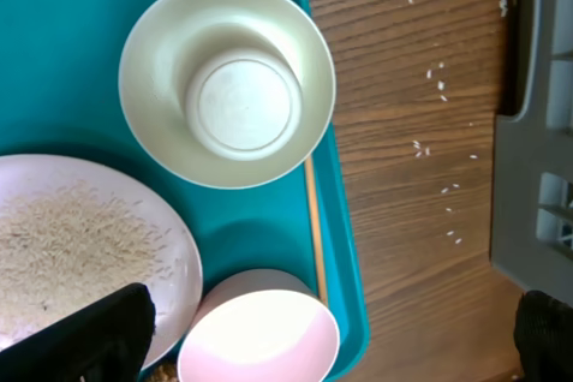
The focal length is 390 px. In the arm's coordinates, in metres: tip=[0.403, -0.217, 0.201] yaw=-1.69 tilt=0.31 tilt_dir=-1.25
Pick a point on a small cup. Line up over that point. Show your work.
Small cup: pixel (264, 335)
Spot straight below the gripper: (270, 162)
Error right in the image ≈ -0.001 m
Error up in the image ≈ -0.185 m
Image right, in the arm's axes = (cos(yaw), sin(yaw)) = (cos(-1.69), sin(-1.69)) = (-0.119, -0.993)
Image up, in the arm's axes = (-sin(yaw), cos(yaw)) = (0.993, -0.119)
Move = error right * image right + error up * image up = -0.001 * (-0.119, -0.993) + (-0.185) * (0.993, -0.119) = (-0.184, 0.023) m
Target = tip + move = (0.403, -0.217) + (-0.184, 0.023) = (0.219, -0.194) m
Distance to move = sqrt((-0.184)^2 + 0.023^2) = 0.185 m
Already lined up (within 0.02 m)? 0.185 >= 0.02, so no
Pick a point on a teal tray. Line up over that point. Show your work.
Teal tray: pixel (48, 5)
Spot straight below the gripper: (270, 162)
Error right in the image ≈ -0.113 m
Error up in the image ≈ 0.077 m
Image right, in the arm's axes = (cos(yaw), sin(yaw)) = (cos(-1.69), sin(-1.69)) = (-0.119, -0.993)
Image up, in the arm's axes = (-sin(yaw), cos(yaw)) = (0.993, -0.119)
Move = error right * image right + error up * image up = -0.113 * (-0.119, -0.993) + 0.077 * (0.993, -0.119) = (0.090, 0.103) m
Target = tip + move = (0.403, -0.217) + (0.090, 0.103) = (0.493, -0.114) m
Distance to move = sqrt(0.090^2 + 0.103^2) = 0.137 m
Already lined up (within 0.02 m)? 0.137 >= 0.02, so no
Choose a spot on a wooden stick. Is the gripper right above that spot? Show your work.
Wooden stick: pixel (315, 207)
Spot straight below the gripper: (270, 162)
Error right in the image ≈ 0.044 m
Error up in the image ≈ -0.066 m
Image right, in the arm's axes = (cos(yaw), sin(yaw)) = (cos(-1.69), sin(-1.69)) = (-0.119, -0.993)
Image up, in the arm's axes = (-sin(yaw), cos(yaw)) = (0.993, -0.119)
Move = error right * image right + error up * image up = 0.044 * (-0.119, -0.993) + (-0.066) * (0.993, -0.119) = (-0.071, -0.036) m
Target = tip + move = (0.403, -0.217) + (-0.071, -0.036) = (0.332, -0.253) m
Distance to move = sqrt((-0.071)^2 + (-0.036)^2) = 0.080 m
Lined up (within 0.02 m)? 0.080 >= 0.02, so no
